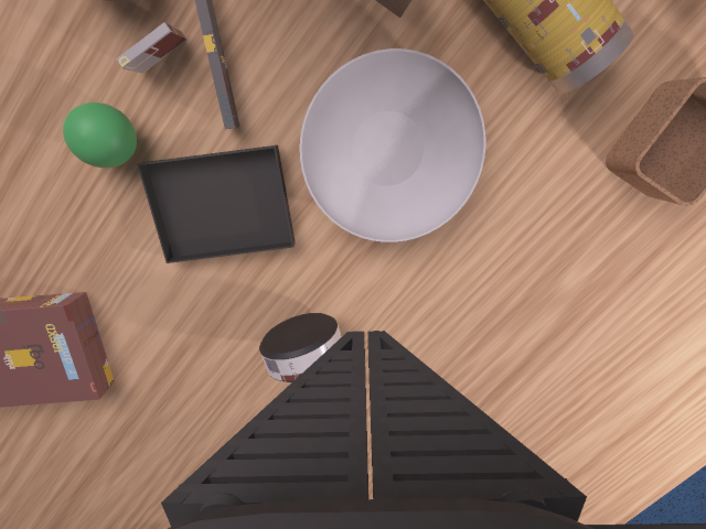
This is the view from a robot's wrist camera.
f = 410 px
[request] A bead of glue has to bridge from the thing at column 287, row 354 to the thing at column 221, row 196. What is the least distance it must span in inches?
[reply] 3.2in
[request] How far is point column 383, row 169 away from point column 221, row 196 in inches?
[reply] 6.6in
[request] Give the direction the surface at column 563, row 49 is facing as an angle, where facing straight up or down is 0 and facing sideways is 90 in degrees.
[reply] 43 degrees
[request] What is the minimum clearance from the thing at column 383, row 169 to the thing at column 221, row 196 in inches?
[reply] 1.1in
